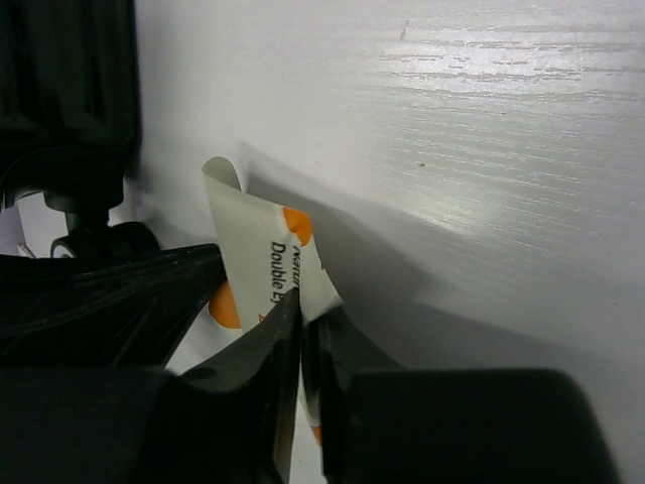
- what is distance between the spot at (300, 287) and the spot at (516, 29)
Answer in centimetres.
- 9.1cm
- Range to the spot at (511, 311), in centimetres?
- 10.4cm
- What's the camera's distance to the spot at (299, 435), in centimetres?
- 19.1cm
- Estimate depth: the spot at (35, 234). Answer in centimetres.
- 54.9cm
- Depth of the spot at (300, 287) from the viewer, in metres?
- 0.131m
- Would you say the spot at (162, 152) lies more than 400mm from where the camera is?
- no
